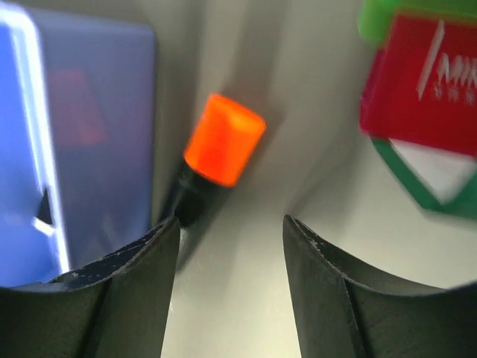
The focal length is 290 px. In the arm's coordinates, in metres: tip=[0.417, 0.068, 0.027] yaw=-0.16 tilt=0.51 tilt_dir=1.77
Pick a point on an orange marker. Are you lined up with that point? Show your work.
Orange marker: pixel (222, 151)
Going straight down, the gripper lands at: (235, 211)
Gap right in the picture ≈ -0.003 m
Gap up in the picture ≈ 0.039 m
Picture right, in the arm's axes = (cos(yaw), sin(yaw)) = (cos(-0.16), sin(-0.16)) = (0.987, -0.159)
Picture up, in the arm's axes = (-sin(yaw), cos(yaw)) = (0.159, 0.987)
Move = gap right × picture right + gap up × picture up = -0.003 × (0.987, -0.159) + 0.039 × (0.159, 0.987) = (0.003, 0.039) m
Target = tip + move = (0.417, 0.068) + (0.003, 0.039) = (0.420, 0.107) m
Distance to move = √(0.003² + 0.039²) = 0.039 m
Lined up (within 0.02 m)? 0.039 ≥ 0.02, so no
